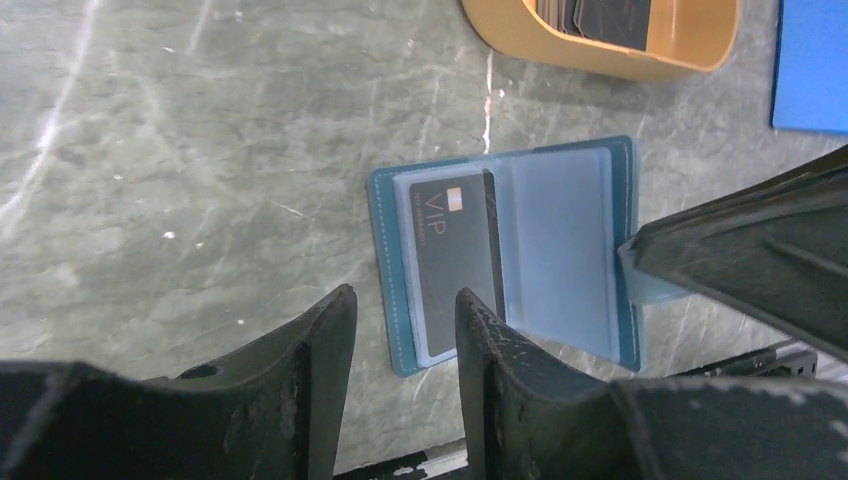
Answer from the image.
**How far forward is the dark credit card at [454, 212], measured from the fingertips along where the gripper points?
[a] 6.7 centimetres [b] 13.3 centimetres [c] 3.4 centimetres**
a

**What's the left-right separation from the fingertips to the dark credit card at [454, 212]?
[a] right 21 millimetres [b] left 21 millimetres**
a

